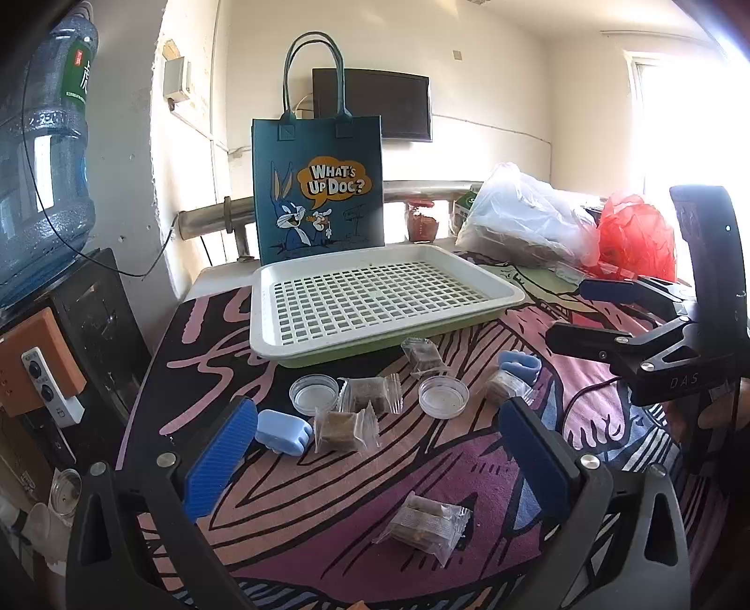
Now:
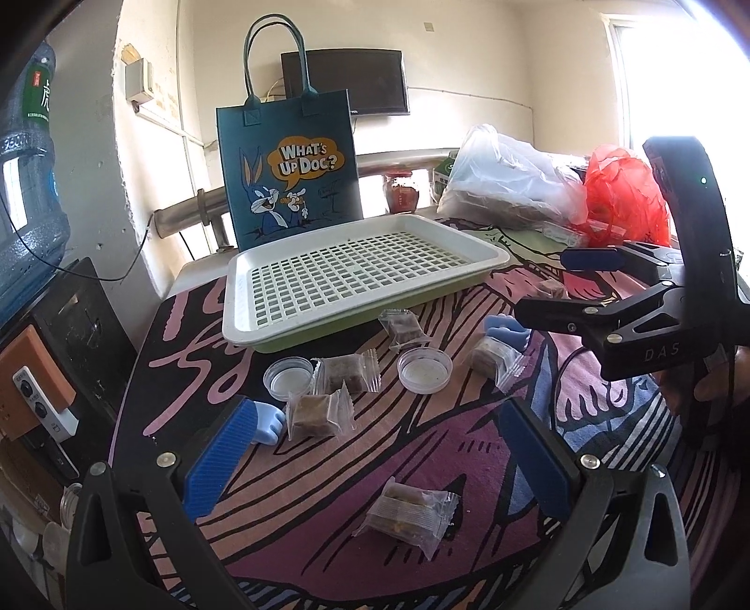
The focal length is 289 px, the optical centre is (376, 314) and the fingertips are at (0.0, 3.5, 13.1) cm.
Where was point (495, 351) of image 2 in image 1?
[508, 384]
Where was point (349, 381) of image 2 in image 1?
[374, 402]
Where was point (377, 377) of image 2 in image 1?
[399, 400]
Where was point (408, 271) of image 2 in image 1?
[428, 301]
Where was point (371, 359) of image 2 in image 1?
[394, 382]
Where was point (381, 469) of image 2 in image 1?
[401, 484]
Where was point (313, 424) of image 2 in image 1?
[339, 439]
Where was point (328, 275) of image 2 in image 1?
[351, 298]
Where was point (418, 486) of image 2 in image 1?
[436, 499]
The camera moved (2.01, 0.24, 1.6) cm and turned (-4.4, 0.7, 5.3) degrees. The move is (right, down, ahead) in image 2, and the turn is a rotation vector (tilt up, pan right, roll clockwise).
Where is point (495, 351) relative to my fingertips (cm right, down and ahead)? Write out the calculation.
Match in image 1: (508, 384)
Lens distortion: too large to triangulate
Estimated depth ≈ 20.2 cm
Right of the camera ≈ 8.9 cm
Down from the camera ≈ 2.8 cm
From the fingertips = (right, down, depth) - fingertips = (8.9, 2.8, 20.2) - (0.0, 3.5, 13.1) = (8.9, -0.7, 7.1) cm
If I closed now, would that point be between the fingertips? no
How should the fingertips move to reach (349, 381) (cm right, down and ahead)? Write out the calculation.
Match in image 1: (374, 402)
Lens distortion: small
Corrected for the turn = (374, 402) rotated by (4.4, -0.7, -5.3) degrees = (378, 378)
Parallax in x = 378 - 349 = 29 px
Pixels from centre = 378 - 376 = 2 px
Depth = (focal length · move right - pixels from centre · move ahead) / parallax = (289 · 2.01 - 2 · 1.6) / 29 = (580.89 - 3.2) / 29 = 577.69 / 29 = 19.9 cm
Right of the camera = (x - centre x) · depth / focal length = (349 - 376) · 19.9 / 289 = -1.9 cm
Down from the camera = (y - centre y) · depth / focal length = (381 - 314) · 19.9 / 289 = 4.6 cm
From the fingertips = (right, down, depth) - fingertips = (-1.9, 4.6, 19.9) - (0.0, 3.5, 13.1) = (-1.9, 1.1, 6.8) cm
If I closed now, would that point be between the fingertips? no
